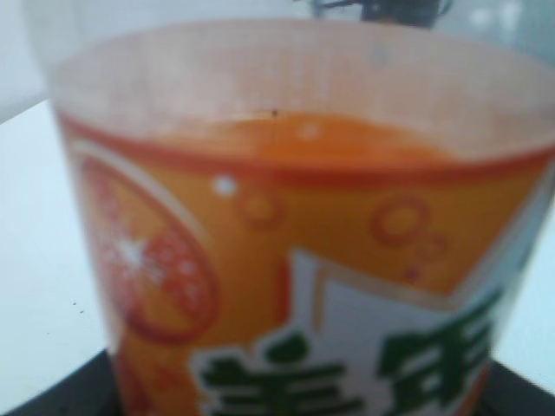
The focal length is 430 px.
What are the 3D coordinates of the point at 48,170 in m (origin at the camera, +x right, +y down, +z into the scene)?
(-0.191, -0.020, 0.357)

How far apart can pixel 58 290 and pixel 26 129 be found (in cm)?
26.8

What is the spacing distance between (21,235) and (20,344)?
0.326ft

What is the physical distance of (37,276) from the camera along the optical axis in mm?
245

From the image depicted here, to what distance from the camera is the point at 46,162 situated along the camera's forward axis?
37.1cm

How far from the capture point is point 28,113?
1.548 feet

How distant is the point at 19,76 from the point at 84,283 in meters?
0.318

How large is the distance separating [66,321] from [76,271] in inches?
1.57

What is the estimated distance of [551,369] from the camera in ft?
0.622

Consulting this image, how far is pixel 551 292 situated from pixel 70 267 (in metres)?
0.270

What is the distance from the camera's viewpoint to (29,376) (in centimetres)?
18.7

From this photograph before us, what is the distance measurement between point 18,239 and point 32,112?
25.8cm

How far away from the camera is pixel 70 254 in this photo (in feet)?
0.862

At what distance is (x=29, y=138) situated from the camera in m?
0.416

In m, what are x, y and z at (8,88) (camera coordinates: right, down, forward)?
(-0.283, -0.110, 0.452)

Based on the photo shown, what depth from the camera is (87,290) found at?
0.235 metres

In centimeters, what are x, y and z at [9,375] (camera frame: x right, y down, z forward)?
(-11.7, 8.0, 18.8)

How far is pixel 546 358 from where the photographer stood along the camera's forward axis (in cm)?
19.5
